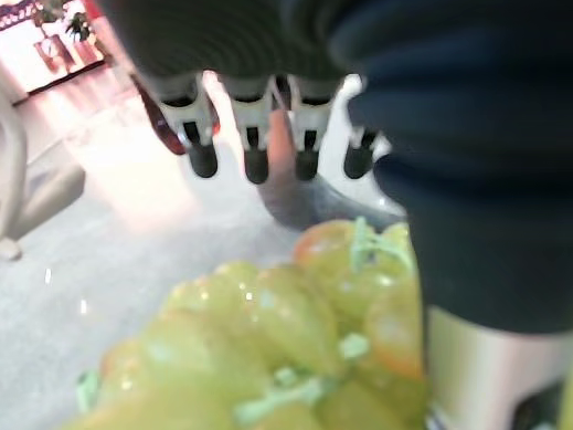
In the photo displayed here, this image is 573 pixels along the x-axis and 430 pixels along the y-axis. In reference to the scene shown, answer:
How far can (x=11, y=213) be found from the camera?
258mm

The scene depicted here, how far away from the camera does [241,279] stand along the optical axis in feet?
0.31

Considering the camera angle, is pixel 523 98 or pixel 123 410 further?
pixel 123 410

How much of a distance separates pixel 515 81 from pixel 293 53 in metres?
0.04

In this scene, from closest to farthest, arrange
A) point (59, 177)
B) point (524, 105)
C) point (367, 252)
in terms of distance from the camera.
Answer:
point (524, 105)
point (367, 252)
point (59, 177)

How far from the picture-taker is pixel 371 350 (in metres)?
0.08

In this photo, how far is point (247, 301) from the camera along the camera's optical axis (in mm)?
87

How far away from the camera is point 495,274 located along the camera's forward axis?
0.04 metres

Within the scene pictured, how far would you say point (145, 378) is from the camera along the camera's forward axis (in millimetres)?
71

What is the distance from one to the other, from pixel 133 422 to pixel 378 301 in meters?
0.06

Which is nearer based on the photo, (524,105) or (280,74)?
(524,105)

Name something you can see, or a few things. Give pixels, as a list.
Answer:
- grapes (285,399)

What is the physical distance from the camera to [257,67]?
7.7cm

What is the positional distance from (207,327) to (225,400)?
1.7cm

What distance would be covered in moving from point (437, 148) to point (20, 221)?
30.7 cm

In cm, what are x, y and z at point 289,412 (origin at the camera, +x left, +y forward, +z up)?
(-0.1, 6.5, -3.9)

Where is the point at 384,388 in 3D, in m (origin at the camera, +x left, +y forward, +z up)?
(-0.022, 0.072, -0.038)

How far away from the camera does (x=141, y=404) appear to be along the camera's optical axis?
2.55 inches
